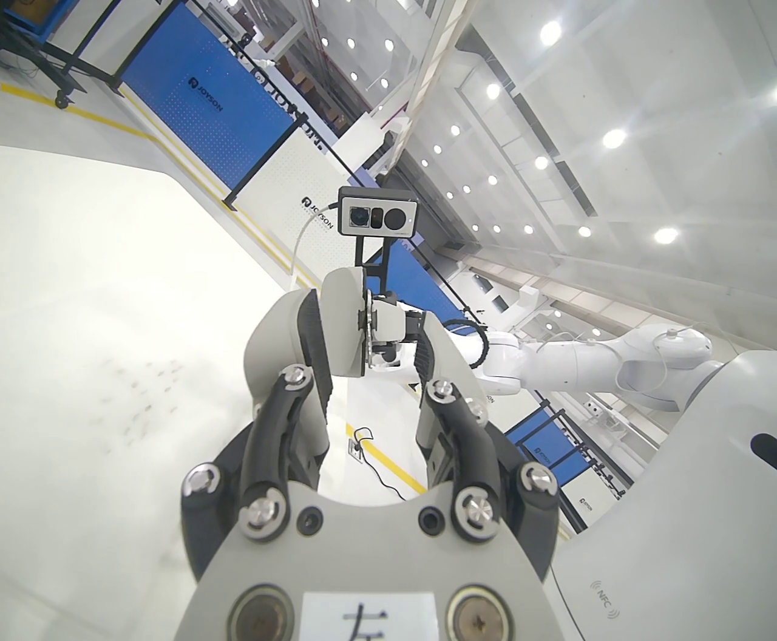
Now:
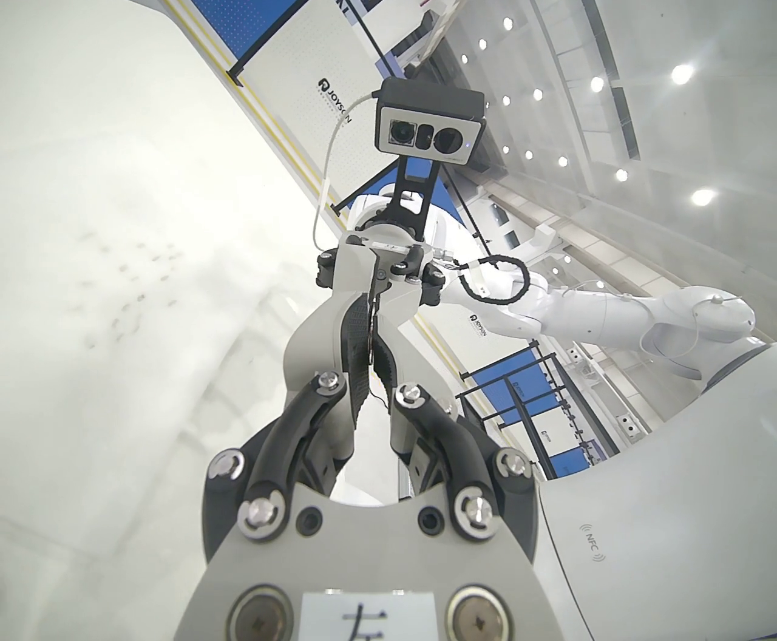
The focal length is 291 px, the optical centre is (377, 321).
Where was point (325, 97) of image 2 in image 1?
[308, 211]
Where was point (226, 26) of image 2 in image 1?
[221, 165]
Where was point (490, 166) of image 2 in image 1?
[464, 243]
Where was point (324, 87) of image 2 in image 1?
[307, 204]
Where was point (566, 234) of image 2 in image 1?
[549, 291]
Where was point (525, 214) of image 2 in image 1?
[507, 279]
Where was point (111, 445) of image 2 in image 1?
[121, 535]
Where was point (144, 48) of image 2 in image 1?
[152, 206]
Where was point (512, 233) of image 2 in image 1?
[499, 298]
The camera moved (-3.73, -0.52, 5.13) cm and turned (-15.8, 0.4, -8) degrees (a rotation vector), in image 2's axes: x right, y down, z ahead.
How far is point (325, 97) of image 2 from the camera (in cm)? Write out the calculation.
In image 1: (308, 211)
Lens distortion: small
With the camera's turn undone = (308, 211) rotated by (15.8, -0.4, 8) degrees = (319, 95)
Parallax in x = 319 - 325 = -6 px, too small to triangulate
Estimated depth ≈ 252.5 cm
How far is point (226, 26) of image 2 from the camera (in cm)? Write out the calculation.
In image 1: (221, 165)
Lens distortion: too large to triangulate
Estimated depth ≈ 219.8 cm
